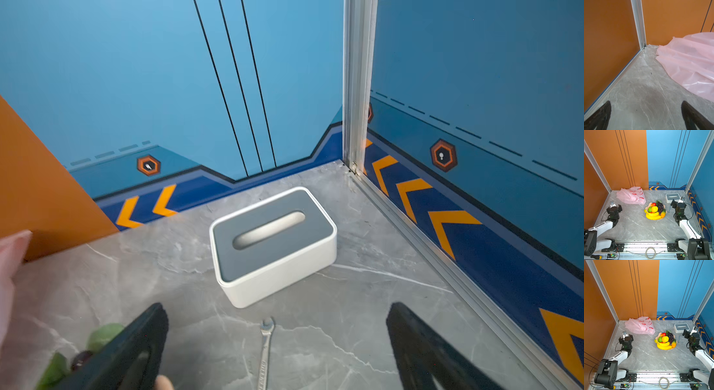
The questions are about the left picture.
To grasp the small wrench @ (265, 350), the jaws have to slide left.
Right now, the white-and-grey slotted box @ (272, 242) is 0.224 metres from the gripper tips.
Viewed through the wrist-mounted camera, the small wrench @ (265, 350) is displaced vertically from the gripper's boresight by 0.200 metres down.
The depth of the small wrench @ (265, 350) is 0.270 metres.
